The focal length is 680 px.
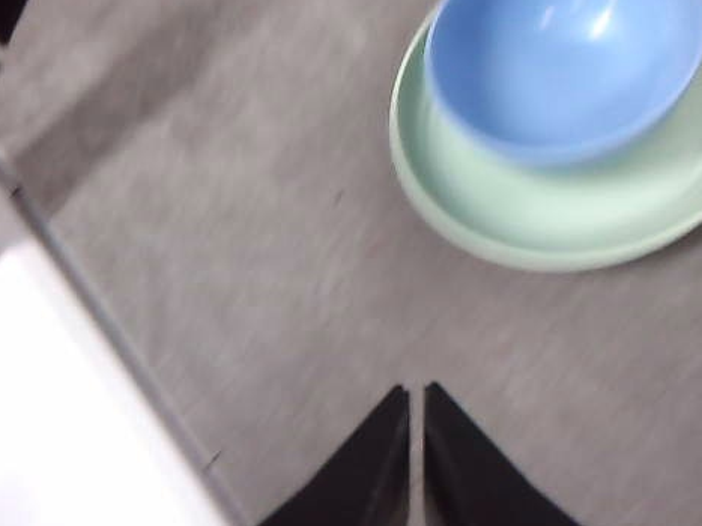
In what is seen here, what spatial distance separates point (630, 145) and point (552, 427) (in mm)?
156

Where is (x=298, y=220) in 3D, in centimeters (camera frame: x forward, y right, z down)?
(41.3, -3.2, -2.6)

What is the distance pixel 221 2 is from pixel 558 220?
0.309 meters

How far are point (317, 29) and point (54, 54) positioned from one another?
229 mm

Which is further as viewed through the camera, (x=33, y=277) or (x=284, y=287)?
(x=33, y=277)

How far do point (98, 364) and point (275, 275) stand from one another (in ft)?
0.401

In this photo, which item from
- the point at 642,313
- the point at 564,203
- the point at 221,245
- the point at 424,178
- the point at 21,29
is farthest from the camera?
the point at 21,29

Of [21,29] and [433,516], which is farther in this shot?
[21,29]

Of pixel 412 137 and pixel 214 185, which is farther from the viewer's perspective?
pixel 214 185

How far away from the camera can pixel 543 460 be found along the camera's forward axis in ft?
1.024

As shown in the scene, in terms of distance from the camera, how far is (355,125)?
424mm

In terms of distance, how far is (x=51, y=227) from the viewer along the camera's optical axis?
1.599ft

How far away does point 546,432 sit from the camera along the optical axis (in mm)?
316

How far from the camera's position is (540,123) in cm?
36.7

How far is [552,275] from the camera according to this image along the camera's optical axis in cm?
34.2

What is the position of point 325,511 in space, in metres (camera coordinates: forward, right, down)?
(0.081, -0.003, 0.029)

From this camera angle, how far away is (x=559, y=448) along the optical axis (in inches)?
12.25

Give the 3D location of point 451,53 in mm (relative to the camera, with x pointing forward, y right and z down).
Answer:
(360, 54, -113)

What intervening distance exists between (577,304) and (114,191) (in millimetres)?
317

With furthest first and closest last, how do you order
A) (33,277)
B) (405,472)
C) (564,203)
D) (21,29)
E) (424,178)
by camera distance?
(21,29) → (33,277) → (424,178) → (564,203) → (405,472)

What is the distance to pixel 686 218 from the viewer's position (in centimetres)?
31.0

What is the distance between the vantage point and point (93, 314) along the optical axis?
1.472 feet
